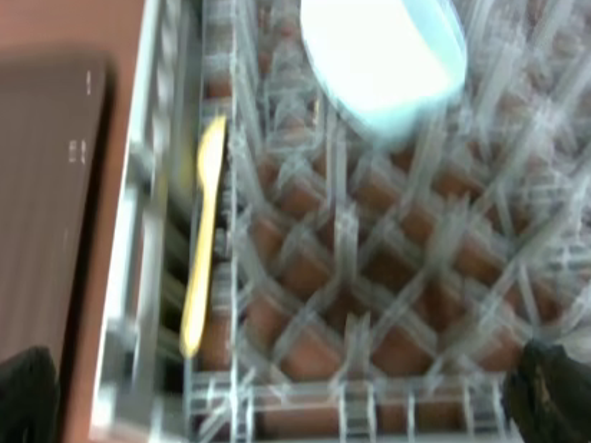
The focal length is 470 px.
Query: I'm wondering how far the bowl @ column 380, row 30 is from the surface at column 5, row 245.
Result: about 29.9 centimetres
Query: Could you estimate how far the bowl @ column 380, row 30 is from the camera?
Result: about 24.5 centimetres
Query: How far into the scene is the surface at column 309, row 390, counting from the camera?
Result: about 27.1 centimetres
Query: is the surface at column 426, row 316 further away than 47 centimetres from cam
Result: no
